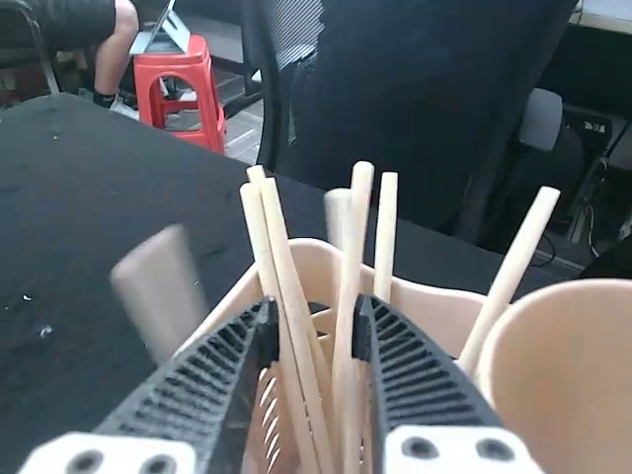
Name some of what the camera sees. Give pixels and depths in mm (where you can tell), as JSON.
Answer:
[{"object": "standing chopsticks", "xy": [296, 326]}, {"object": "red stool", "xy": [183, 84]}, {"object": "dark chair", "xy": [415, 109], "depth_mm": 568}]

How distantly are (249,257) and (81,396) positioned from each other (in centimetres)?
14.3

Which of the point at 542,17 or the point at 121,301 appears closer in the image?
the point at 121,301

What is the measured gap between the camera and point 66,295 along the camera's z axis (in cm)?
32.0

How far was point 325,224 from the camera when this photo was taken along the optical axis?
382mm

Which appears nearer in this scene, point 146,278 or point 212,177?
point 146,278

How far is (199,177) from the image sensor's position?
424mm

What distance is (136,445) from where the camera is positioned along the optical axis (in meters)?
0.073

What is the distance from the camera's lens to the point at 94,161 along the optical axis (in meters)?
0.445

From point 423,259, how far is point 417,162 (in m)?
0.295

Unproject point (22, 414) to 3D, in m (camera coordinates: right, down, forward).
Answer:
(-0.164, 0.104, 0.255)

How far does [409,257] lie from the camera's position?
348 millimetres

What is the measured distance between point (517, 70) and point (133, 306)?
0.469 meters

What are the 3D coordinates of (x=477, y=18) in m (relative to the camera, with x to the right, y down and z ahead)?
(0.179, -0.229, 0.483)

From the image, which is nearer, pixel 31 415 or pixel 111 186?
pixel 31 415

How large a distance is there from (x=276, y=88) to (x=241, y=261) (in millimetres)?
381

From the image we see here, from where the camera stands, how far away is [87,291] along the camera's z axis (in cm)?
32.3

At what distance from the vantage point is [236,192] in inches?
15.99
